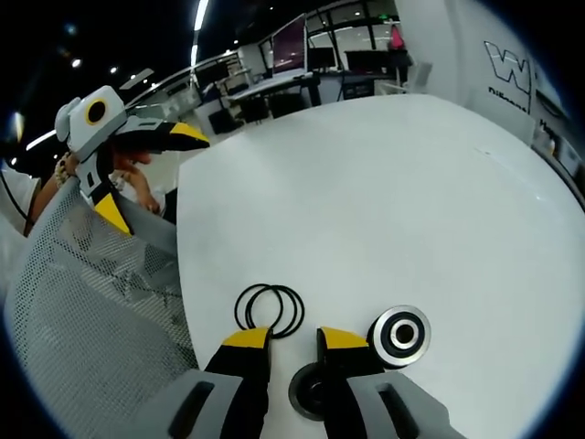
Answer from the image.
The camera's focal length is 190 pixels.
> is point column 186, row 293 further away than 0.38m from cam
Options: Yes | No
No
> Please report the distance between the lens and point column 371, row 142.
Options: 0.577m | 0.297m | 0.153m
0.297m
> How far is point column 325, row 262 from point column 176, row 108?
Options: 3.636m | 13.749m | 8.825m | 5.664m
5.664m
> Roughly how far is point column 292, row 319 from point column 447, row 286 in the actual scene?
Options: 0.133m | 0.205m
0.133m
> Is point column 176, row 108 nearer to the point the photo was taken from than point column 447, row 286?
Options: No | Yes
No
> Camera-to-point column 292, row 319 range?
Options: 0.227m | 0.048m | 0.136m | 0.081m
0.136m
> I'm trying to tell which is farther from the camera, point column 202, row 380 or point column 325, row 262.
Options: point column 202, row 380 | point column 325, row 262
point column 325, row 262
